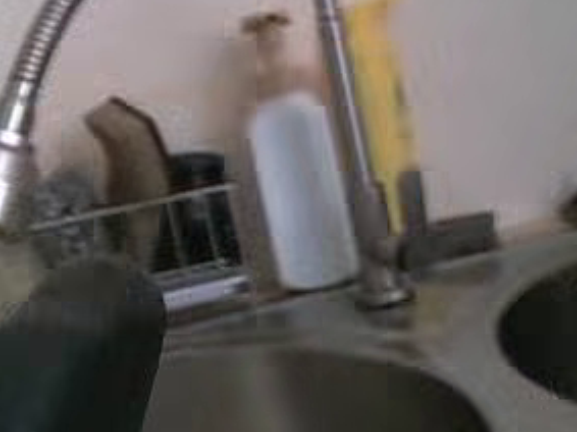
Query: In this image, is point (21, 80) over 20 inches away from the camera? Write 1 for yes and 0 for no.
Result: 0
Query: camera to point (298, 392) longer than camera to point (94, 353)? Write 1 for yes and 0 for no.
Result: 1
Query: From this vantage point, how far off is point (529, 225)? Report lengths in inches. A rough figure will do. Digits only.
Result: 26
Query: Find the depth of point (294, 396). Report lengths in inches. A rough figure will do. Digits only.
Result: 19
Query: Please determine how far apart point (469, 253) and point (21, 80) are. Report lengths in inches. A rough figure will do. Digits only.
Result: 14
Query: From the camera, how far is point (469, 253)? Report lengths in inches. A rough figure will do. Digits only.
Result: 24
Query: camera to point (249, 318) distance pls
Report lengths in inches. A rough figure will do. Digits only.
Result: 21
